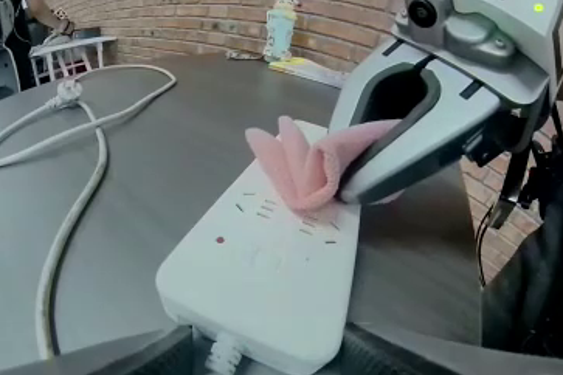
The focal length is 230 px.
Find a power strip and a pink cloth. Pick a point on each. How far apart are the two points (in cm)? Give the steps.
Power strip: pixel (261, 276), depth ≈ 10.2 cm
Pink cloth: pixel (309, 174), depth ≈ 12.4 cm
Gap in the image plane ≈ 5.5 cm
Depth gap = 12.4 - 10.2 = 2.2 cm
Total distance = sqrt(gap in the image plane^2 + depth gap^2) = sqrt(5.5^2 + 2.2^2) = 5.9 cm
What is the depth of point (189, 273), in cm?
9.7
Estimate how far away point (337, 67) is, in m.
0.714
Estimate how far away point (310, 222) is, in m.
0.132
